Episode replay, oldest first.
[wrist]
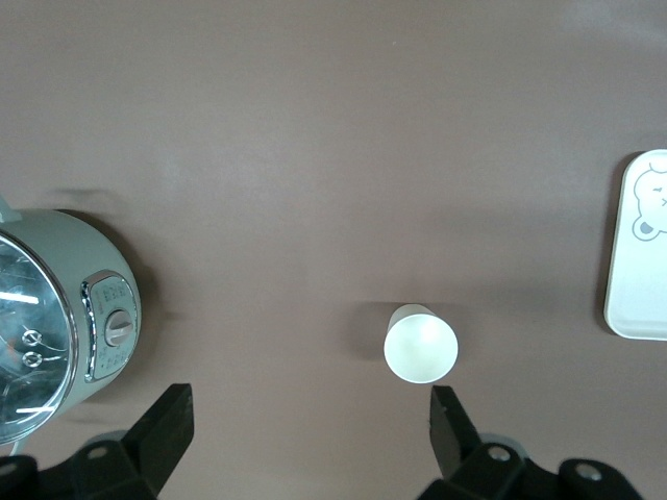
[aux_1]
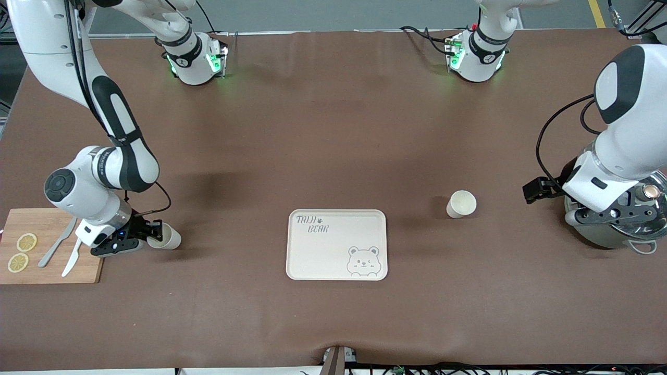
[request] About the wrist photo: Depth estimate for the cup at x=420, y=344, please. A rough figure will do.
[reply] 42 centimetres
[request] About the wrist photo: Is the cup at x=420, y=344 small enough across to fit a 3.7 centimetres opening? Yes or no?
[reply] no
